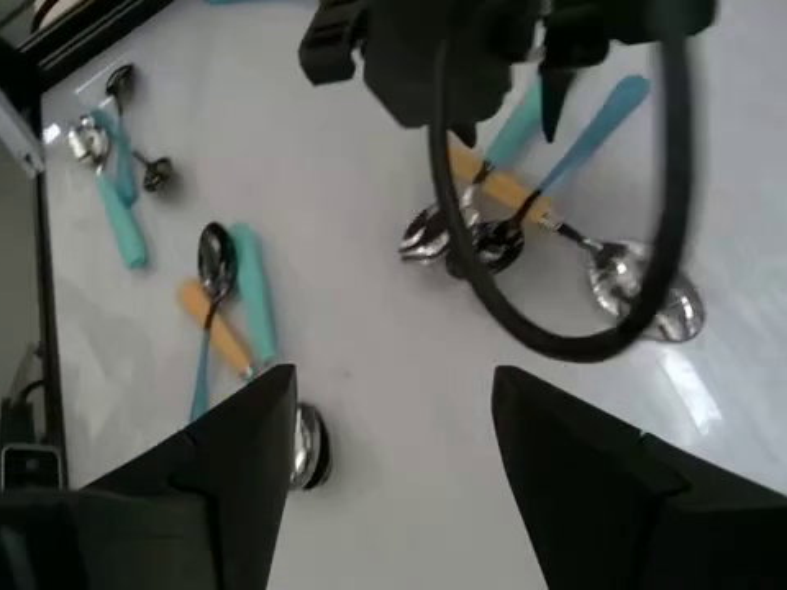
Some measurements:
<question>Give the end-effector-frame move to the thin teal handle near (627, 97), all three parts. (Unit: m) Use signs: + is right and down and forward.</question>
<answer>[0.157, -0.058, 0.242]</answer>
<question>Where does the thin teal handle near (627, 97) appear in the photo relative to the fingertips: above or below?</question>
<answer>above</answer>
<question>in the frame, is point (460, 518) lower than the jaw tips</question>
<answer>yes</answer>
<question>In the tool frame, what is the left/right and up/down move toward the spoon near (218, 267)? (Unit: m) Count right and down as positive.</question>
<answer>[-0.101, 0.055]</answer>
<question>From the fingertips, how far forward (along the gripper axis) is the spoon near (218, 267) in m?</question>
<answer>0.260</answer>
